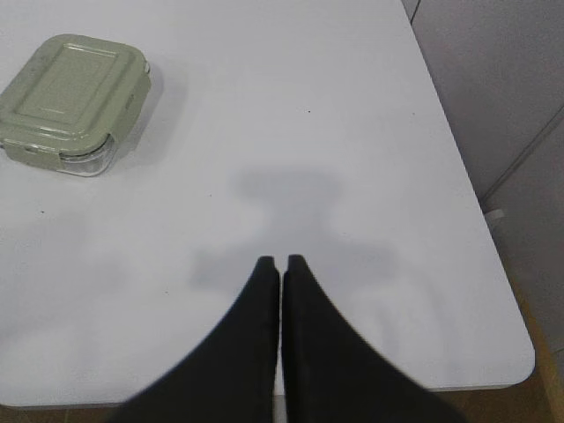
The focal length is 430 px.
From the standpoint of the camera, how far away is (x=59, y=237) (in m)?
0.35

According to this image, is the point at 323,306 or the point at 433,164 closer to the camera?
the point at 323,306

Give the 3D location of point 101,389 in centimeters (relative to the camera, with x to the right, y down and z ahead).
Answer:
(-12.5, 13.2, 29.8)

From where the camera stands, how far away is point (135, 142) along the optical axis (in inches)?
16.56

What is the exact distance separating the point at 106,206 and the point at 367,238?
23.4 centimetres

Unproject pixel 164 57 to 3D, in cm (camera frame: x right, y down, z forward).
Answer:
(-13.6, -15.7, 49.4)

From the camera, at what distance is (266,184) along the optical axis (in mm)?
415

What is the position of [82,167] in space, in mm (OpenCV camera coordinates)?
(-171, -24, 369)

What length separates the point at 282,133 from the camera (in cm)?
45.5

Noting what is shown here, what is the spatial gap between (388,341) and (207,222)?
18.0cm

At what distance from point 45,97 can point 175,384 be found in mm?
365

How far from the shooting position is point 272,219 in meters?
0.39

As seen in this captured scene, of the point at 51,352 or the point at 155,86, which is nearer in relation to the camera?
the point at 51,352

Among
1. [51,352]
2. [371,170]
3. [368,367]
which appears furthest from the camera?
[371,170]

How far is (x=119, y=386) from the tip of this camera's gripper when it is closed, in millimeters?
236

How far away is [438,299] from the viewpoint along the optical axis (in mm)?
372

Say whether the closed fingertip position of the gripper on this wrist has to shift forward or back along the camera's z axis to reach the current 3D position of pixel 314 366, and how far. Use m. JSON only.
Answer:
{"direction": "back", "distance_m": 0.051}

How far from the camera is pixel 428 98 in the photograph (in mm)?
520

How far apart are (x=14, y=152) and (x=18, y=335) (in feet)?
0.47

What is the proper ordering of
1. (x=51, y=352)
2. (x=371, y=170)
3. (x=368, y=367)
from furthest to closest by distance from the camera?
(x=371, y=170)
(x=51, y=352)
(x=368, y=367)

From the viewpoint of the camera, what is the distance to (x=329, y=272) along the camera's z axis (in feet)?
1.22

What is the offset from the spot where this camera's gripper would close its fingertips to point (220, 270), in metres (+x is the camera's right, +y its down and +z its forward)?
(-0.051, 0.037, 0.237)

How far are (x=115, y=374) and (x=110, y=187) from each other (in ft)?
0.53

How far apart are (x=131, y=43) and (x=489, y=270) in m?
0.45

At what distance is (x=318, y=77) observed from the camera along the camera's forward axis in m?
0.51

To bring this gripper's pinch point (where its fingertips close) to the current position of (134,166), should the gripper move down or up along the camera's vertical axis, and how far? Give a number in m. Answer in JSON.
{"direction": "up", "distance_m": 0.052}

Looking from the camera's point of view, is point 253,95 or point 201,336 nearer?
point 201,336
